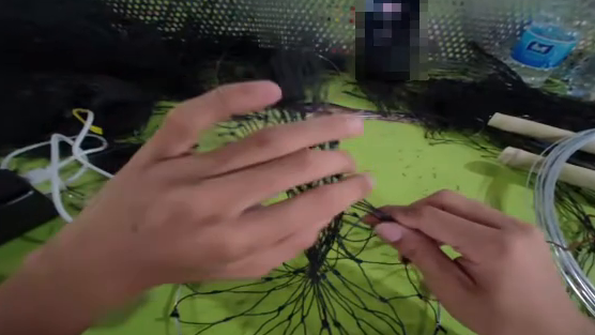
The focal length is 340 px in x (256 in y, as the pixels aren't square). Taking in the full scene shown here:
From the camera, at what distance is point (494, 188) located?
14.03 inches

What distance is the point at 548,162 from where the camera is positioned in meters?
0.341

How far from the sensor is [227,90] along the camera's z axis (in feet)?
0.428

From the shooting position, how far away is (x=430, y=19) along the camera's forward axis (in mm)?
509

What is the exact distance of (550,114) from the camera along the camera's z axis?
0.461 m

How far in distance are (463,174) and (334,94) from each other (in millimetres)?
244

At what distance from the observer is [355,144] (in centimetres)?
42.4

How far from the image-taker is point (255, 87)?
0.133 meters

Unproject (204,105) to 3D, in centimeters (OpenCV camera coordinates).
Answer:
(-3.3, -2.9, 13.1)

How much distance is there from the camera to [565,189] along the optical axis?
13.81 inches

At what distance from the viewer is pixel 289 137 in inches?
5.59

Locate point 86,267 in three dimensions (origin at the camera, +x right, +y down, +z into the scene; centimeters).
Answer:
(-9.3, 5.9, 14.8)

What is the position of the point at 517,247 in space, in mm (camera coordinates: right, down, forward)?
(107, 51, 154)
